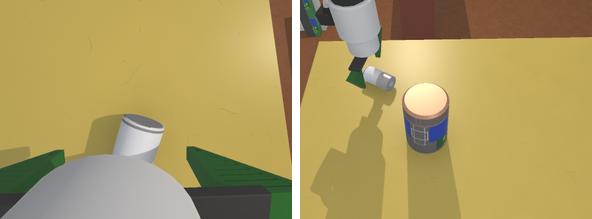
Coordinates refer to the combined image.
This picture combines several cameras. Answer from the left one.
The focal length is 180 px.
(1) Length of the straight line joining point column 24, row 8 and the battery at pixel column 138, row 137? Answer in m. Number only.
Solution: 0.127
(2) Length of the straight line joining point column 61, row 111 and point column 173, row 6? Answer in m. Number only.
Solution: 0.122
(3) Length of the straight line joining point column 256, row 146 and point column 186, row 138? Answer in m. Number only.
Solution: 0.067
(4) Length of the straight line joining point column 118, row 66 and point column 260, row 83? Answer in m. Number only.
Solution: 0.122
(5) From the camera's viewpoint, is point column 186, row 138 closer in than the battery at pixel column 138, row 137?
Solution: No.
